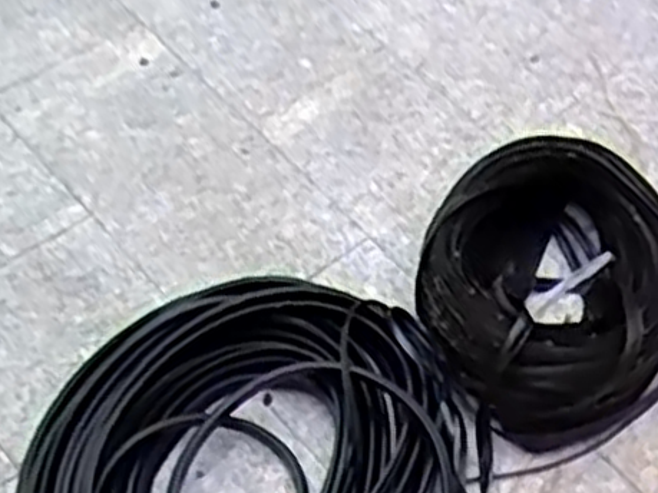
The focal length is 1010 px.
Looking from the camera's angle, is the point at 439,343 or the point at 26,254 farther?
the point at 26,254

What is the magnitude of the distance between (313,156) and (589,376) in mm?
650

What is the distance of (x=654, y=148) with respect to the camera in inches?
68.56

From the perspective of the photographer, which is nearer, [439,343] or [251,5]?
[439,343]

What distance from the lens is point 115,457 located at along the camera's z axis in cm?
132.0

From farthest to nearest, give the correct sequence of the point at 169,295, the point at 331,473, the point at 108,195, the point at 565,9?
the point at 565,9 → the point at 108,195 → the point at 169,295 → the point at 331,473

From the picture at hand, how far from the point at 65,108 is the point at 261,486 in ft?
3.035

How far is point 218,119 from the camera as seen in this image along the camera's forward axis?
1.829m

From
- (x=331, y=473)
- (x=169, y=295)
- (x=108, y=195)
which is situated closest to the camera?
(x=331, y=473)

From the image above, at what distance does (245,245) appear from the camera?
62.20 inches

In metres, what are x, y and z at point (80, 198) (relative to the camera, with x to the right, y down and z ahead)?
(-0.399, -0.075, 1.694)

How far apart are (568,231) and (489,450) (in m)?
0.424

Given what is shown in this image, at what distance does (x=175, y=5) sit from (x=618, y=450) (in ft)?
4.307

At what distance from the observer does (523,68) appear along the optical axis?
6.180 feet

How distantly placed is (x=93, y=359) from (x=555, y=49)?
1.036 m

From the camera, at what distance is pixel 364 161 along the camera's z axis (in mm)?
1743

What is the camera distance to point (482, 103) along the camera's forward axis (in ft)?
6.001

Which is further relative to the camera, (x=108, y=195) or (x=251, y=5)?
(x=251, y=5)

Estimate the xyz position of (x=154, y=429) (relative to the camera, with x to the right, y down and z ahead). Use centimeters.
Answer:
(-23.0, 24.3, 134.8)

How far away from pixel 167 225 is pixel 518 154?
0.570 metres

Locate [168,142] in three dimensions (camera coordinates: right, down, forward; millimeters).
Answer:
(-276, -178, 1807)

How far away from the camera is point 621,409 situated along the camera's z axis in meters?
1.364

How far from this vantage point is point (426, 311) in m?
1.442
